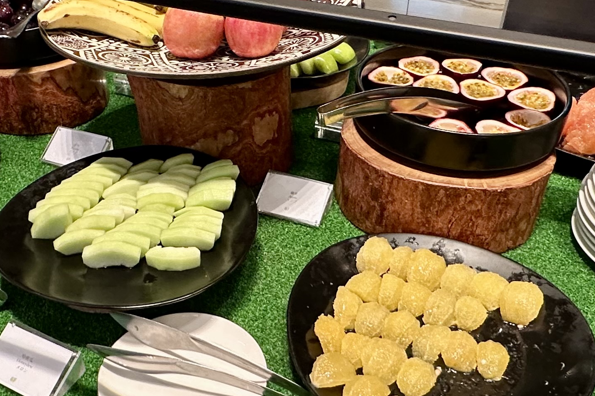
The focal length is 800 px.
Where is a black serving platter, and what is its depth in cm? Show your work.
Position in the image: (463, 395)
Edges: (288, 315), (591, 395)
Apparent size = sqrt((591 - 288)**2 + (395 - 315)**2) = 313 px
Real size ~ 28.6 cm
Depth = focal length * real size / apparent size = 800 * 28.6 / 313 = 73.1 cm
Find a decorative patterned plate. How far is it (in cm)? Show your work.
Position in the image: (219, 59)
Edges: (58, 53), (364, 2)
Apparent size = sqrt((364 - 58)**2 + (53 - 2)**2) = 310 px
Real size ~ 30.8 cm
Depth = focal length * real size / apparent size = 800 * 30.8 / 310 = 79.5 cm
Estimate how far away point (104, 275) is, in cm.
83.0
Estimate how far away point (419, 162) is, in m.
0.849
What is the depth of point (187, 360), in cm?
76.2
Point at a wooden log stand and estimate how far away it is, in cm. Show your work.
Position in the image: (436, 197)
Edges: (337, 182), (539, 214)
Apparent size = sqrt((539 - 337)**2 + (214 - 182)**2) = 205 px
Real size ~ 21.9 cm
Depth = focal length * real size / apparent size = 800 * 21.9 / 205 = 85.5 cm
